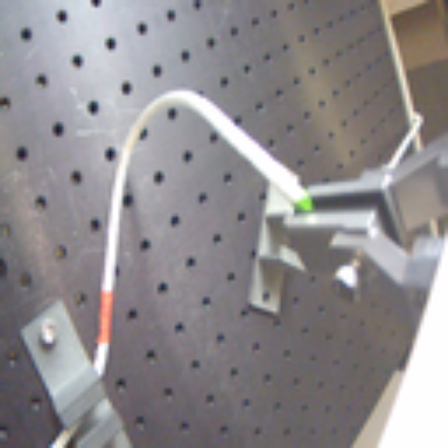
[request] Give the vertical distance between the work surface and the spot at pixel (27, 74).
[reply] 0 mm
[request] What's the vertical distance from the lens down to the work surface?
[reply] 222 mm
